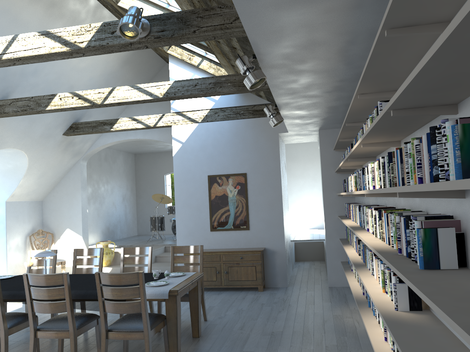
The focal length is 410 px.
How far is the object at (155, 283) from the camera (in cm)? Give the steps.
Edges: (145, 285), (168, 281)
Actual size ≈ 24.8 cm
Size in pixels = sqrt((168 - 145)^2 + (285 - 281)^2) = 23 px
Distance = focal length * actual size / size in pixels = 410 * 24.8 / 23 = 442.1 cm
